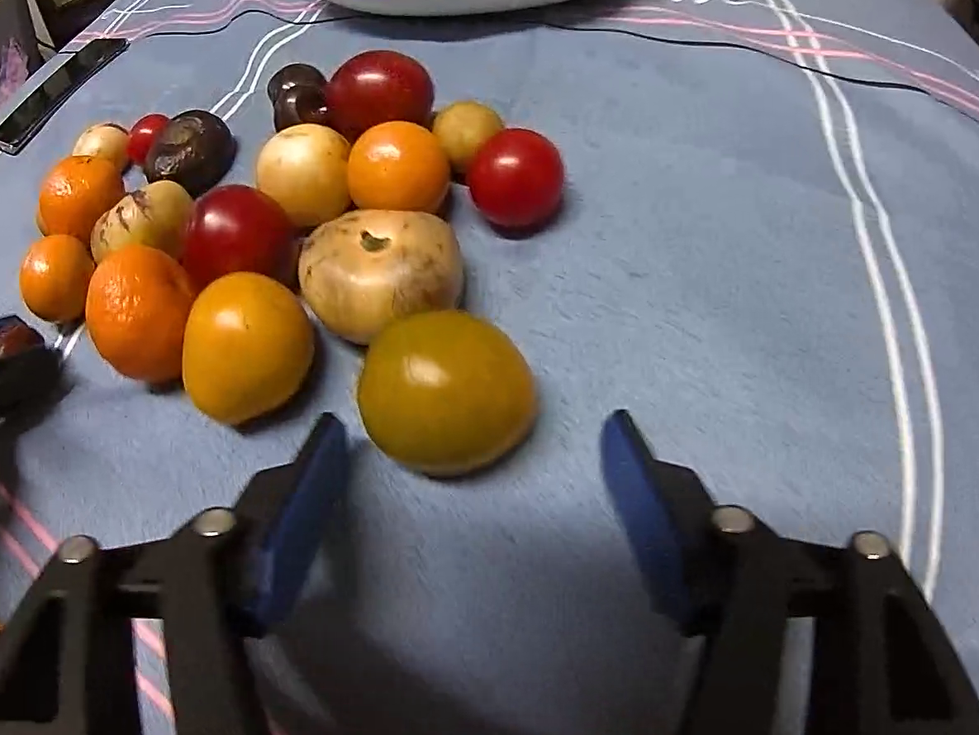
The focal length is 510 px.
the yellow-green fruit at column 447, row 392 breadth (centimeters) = 4
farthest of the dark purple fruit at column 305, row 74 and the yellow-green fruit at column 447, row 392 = dark purple fruit
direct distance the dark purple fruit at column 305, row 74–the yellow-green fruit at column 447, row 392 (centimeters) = 18
